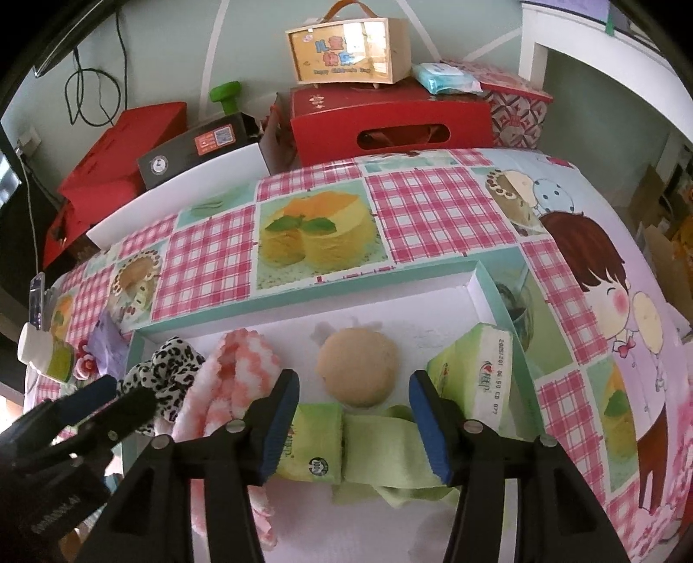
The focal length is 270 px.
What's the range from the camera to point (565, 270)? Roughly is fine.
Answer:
19 centimetres
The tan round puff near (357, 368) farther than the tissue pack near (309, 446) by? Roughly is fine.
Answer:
3 centimetres
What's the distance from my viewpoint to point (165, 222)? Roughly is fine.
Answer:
29 centimetres
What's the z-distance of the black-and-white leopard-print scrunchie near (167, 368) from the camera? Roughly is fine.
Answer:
14 centimetres
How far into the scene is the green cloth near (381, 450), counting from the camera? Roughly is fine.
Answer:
12 centimetres
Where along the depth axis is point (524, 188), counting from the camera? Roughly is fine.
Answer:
24 centimetres
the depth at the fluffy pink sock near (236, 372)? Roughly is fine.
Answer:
15 centimetres
